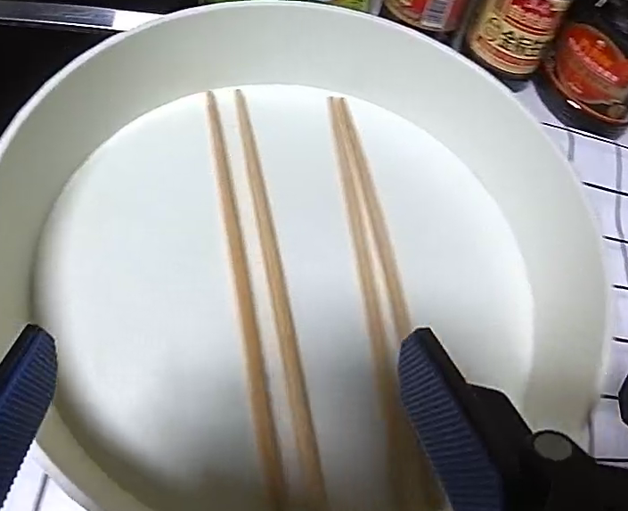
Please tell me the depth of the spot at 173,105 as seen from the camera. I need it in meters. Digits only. 0.308
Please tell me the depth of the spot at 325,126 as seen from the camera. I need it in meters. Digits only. 0.322
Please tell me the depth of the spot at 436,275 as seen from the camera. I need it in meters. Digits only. 0.287
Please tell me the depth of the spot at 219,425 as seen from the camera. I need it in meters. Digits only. 0.227
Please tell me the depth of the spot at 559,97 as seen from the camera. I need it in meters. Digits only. 0.399
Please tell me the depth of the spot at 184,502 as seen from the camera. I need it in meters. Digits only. 0.208
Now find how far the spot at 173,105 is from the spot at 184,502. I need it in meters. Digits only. 0.220
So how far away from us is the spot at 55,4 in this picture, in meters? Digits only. 0.365
